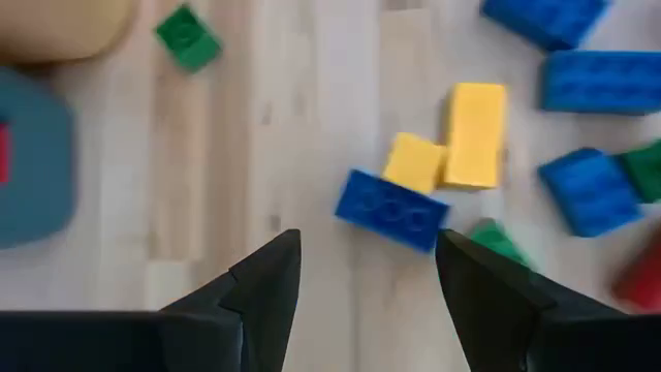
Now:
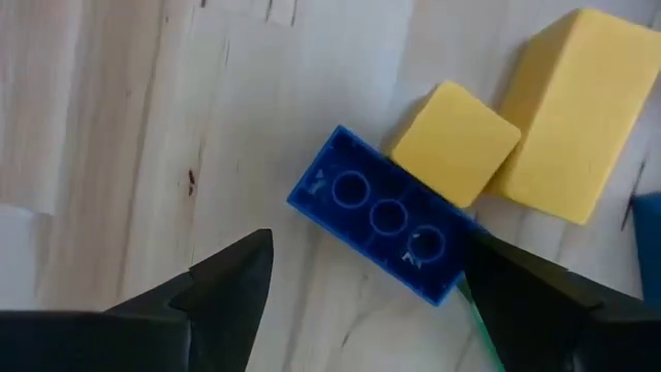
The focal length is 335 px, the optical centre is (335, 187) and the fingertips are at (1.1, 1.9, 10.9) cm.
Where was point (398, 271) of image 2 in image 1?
[406, 238]
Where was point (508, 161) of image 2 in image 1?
[446, 164]
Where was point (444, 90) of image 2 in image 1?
[401, 138]
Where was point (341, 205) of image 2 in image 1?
[364, 209]
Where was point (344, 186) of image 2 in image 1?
[363, 199]
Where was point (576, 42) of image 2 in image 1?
[460, 100]
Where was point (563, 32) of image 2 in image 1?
[453, 96]
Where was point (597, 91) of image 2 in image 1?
[478, 120]
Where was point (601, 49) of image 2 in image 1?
[474, 100]
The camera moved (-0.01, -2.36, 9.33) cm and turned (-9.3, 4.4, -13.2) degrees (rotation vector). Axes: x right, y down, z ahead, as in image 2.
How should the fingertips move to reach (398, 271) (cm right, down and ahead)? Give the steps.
Match in image 1: (406, 238)
Lens distortion: small
Corrected for the turn = (406, 238) rotated by (9.3, -4.4, 13.2) degrees = (372, 195)
Shift in y = 195 - 271 = -76 px
Pixels from centre = 195 - 187 = 8 px
Depth = (focal length * move down - pixels from centre * move ahead) / shift = (335 * (-2.36) - 8 * 9.33) / (-76) = (-790.6 - 74.64) / (-76) = -865.24 / (-76) = 11.4 cm
Right of the camera = (x - centre x) * depth / focal length = (398 - 335) * 11.4 / 335 = 2.1 cm
Down from the camera = (y - centre y) * depth / focal length = (271 - 187) * 11.4 / 335 = 2.9 cm
From the fingertips = (right, down, depth) - fingertips = (2.1, 2.9, 11.4) - (1.1, 1.9, 10.9) = (1.0, 1.0, 0.5) cm
Between the fingers? maybe
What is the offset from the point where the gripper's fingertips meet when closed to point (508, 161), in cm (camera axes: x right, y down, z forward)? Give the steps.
Match in image 1: (446, 164)
Lens distortion: small
Corrected for the turn = (446, 164) rotated by (9.3, -4.4, 13.2) degrees = (429, 133)
Shift in x = 429 - 508 = -79 px
Pixels from centre = 429 - 335 = 94 px
Depth = (focal length * move right - pixels from centre * move ahead) / shift = (335 * (-0.01) - 94 * 9.33) / (-79) = (-3.35 - 877.02) / (-79) = -880.37 / (-79) = 11.1 cm
Right of the camera = (x - centre x) * depth / focal length = (508 - 335) * 11.1 / 335 = 5.7 cm
Down from the camera = (y - centre y) * depth / focal length = (161 - 187) * 11.1 / 335 = -0.9 cm
From the fingertips = (right, down, depth) - fingertips = (5.7, -0.9, 11.1) - (1.1, 1.9, 10.9) = (4.6, -2.8, 0.2) cm
Between the fingers? no
